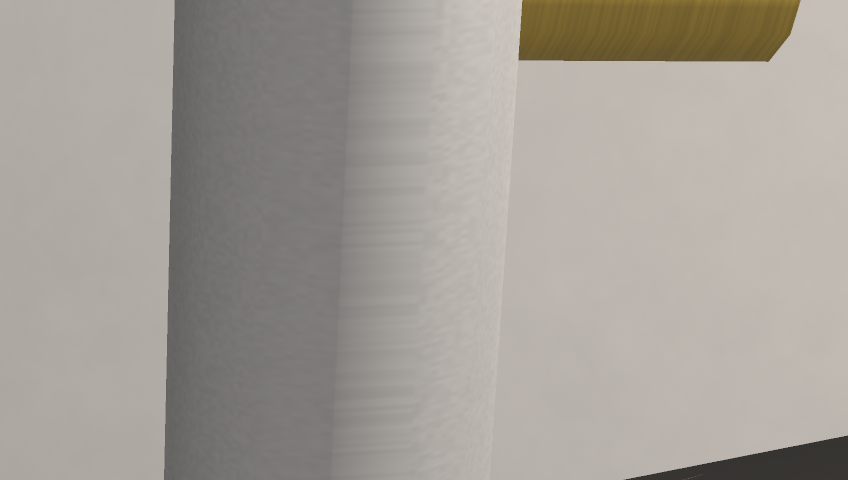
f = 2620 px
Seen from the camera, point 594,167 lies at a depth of one hundred inches.
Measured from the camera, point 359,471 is eighteen inches away.
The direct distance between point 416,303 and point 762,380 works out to eighty-three inches.
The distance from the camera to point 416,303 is eighteen inches.
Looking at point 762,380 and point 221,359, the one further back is point 762,380.
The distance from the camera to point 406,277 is eighteen inches.
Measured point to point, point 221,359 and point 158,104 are eighty-six inches apart.
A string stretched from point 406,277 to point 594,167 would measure eighty-two inches.
